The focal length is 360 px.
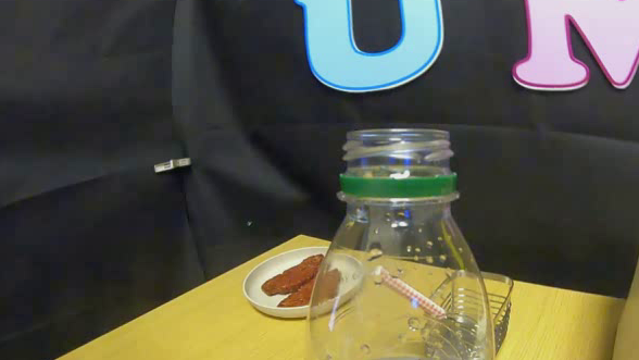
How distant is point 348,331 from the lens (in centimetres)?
8.9

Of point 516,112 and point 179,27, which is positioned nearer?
point 516,112

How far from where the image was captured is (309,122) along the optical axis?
75.6 centimetres

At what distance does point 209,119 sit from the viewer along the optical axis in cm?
100.1

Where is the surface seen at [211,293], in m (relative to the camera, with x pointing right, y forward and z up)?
(-0.210, 0.612, -0.227)

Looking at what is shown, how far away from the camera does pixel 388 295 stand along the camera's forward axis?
87 millimetres

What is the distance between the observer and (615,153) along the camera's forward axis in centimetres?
37.5

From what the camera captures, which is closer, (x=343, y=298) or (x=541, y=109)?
(x=343, y=298)

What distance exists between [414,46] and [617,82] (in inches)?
13.01

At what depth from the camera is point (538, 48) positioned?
1.382 ft

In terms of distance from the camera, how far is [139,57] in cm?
94.0

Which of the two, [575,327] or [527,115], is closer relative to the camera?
[575,327]

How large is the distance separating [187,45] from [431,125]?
83.8 centimetres

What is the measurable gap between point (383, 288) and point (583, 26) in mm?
535

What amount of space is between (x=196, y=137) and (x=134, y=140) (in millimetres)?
197

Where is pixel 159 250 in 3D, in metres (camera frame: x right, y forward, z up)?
(-0.506, 1.007, -0.222)

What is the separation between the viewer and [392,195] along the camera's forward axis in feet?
0.297

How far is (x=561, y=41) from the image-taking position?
396 millimetres

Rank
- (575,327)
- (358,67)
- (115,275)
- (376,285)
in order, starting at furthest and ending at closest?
(115,275), (358,67), (575,327), (376,285)

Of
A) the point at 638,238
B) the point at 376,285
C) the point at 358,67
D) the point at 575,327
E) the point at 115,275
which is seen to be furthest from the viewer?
the point at 115,275

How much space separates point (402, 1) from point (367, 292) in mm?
621

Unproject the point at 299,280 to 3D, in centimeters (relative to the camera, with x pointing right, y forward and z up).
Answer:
(-3.8, 57.0, -18.6)

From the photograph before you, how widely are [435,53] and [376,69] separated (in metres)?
0.116
